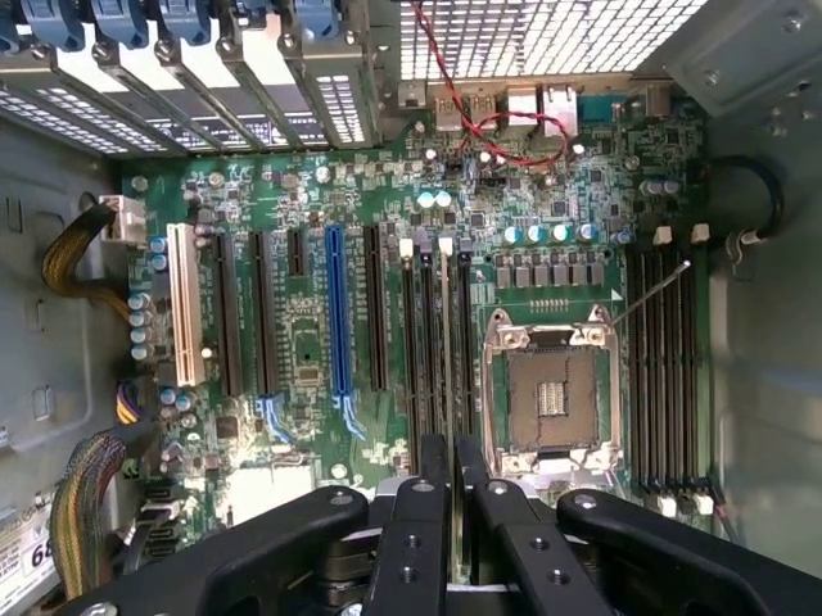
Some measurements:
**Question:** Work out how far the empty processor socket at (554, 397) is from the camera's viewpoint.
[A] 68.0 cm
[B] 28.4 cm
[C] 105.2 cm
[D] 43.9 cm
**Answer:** [B] 28.4 cm

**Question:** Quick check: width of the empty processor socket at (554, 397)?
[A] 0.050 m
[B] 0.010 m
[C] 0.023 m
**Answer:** [A] 0.050 m

